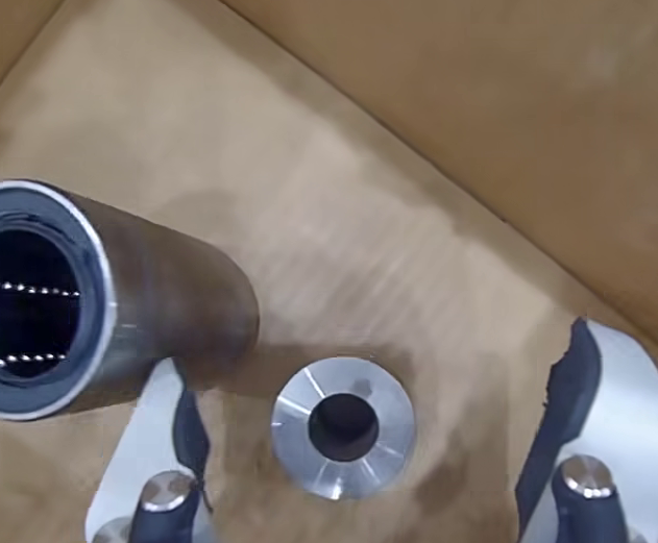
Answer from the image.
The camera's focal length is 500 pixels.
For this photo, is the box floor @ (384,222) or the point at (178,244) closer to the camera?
Closer: the point at (178,244)
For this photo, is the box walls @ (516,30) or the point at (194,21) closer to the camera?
Closer: the box walls @ (516,30)
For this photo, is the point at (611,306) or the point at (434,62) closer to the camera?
Closer: the point at (434,62)
